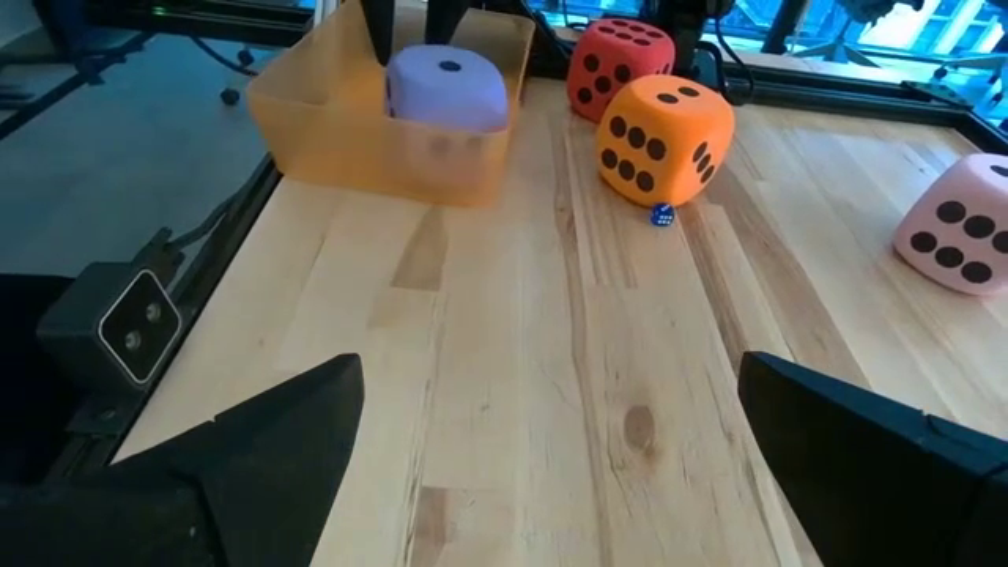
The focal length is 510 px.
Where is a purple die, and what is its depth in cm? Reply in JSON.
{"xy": [446, 92], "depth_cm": 35.3}
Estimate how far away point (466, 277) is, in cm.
33.8
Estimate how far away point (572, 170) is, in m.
0.45
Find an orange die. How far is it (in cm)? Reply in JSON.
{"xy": [667, 126], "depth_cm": 37.2}
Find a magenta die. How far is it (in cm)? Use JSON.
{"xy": [950, 243], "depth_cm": 37.3}
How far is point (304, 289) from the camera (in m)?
0.32
